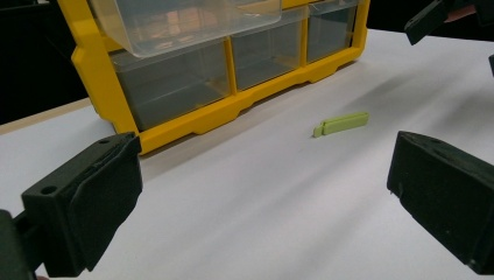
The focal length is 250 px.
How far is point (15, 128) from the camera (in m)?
0.336
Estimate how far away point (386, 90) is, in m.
0.347
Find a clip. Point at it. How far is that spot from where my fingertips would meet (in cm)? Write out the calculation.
Where the fingertips would meet: at (269, 144), depth ~ 11.2 cm
Clip: at (340, 124), depth ~ 27.2 cm
Ahead = object depth - fingertip depth = 27.2 - 11.2 = 16.0 cm
Right of the fingertips ~ 9.1 cm
Down from the fingertips ~ -1.9 cm
Straight-line distance = sqrt(ahead**2 + right**2 + down**2) = sqrt(16.0**2 + 9.1**2 + (-1.9)**2) = 18.5 cm
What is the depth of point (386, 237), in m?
0.174
